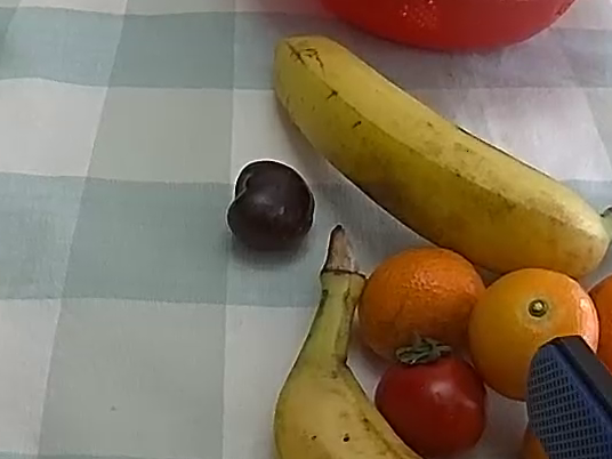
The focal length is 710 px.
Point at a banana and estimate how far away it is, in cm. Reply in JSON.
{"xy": [457, 188], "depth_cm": 22.5}
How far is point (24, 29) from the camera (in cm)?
34.5
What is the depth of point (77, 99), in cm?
30.7
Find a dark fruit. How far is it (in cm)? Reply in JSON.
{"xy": [272, 204], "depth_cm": 23.8}
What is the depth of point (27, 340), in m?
0.223
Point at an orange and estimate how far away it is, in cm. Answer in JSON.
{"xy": [532, 307], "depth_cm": 17.5}
